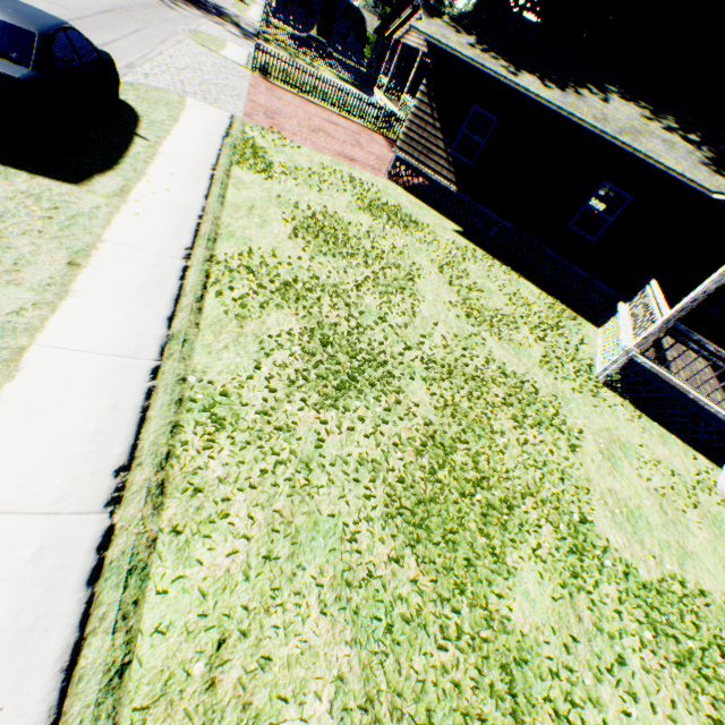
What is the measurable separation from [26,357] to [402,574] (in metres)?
4.41

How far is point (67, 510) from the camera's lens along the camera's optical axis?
9.55 feet

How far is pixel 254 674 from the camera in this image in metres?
2.75

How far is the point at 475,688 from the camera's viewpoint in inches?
129

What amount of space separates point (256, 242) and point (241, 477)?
5019 mm

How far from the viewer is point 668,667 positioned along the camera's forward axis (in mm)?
4242

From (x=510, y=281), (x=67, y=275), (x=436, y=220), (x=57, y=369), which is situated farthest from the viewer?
(x=436, y=220)

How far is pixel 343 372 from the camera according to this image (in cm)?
546

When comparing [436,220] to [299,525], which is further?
[436,220]

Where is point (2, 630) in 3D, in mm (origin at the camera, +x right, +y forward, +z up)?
(-2322, 2340, -1729)

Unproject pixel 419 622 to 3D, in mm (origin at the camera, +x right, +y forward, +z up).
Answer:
(542, 3434, -2463)

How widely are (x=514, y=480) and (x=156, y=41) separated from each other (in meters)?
21.5

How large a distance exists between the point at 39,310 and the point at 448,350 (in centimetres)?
626

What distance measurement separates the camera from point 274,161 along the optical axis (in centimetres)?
1096

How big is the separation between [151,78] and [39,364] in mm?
12511

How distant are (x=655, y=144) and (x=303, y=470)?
1321 cm

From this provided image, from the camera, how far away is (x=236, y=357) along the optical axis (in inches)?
193

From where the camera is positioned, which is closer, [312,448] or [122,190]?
[312,448]

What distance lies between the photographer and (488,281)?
36.9ft

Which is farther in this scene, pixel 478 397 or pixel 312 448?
pixel 478 397

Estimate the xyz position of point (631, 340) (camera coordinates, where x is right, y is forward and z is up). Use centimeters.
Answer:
(666, 898, 55)

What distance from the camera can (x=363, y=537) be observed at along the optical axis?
385 cm

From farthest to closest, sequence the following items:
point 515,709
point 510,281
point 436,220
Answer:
point 436,220, point 510,281, point 515,709
